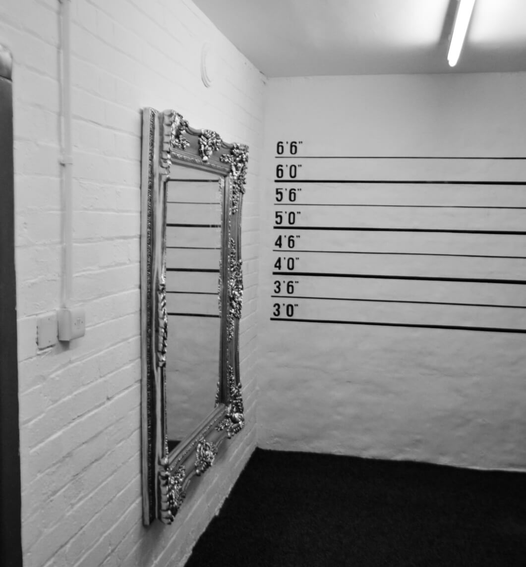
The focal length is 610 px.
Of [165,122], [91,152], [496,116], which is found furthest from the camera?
[496,116]

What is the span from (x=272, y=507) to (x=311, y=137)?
2.43 meters

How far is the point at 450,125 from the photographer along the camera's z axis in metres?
4.07

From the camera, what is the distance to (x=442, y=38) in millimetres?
3256

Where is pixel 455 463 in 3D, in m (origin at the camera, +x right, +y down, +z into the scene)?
(1.35, 1.26, 4.27)

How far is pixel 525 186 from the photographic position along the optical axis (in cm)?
403

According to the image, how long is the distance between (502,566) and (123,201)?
2.58 m

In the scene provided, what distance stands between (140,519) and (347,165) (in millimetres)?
2692

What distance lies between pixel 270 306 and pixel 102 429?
7.61ft

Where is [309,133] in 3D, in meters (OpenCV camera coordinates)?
(0.32, -1.04, 4.21)

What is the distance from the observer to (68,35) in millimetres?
1787

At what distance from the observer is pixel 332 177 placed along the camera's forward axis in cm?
420

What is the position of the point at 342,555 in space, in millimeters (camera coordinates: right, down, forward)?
(408, 1399, 3131)

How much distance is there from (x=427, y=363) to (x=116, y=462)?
2.61 meters

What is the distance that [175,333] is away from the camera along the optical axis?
2686 millimetres

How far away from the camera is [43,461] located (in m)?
1.79

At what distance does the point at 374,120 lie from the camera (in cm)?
414

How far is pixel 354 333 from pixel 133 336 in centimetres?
226

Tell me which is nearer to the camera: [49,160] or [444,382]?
[49,160]

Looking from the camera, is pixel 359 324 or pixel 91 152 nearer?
pixel 91 152

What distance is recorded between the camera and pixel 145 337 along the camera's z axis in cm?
239

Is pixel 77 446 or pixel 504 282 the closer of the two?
pixel 77 446

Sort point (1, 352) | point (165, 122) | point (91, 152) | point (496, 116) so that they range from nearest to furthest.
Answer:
1. point (1, 352)
2. point (91, 152)
3. point (165, 122)
4. point (496, 116)
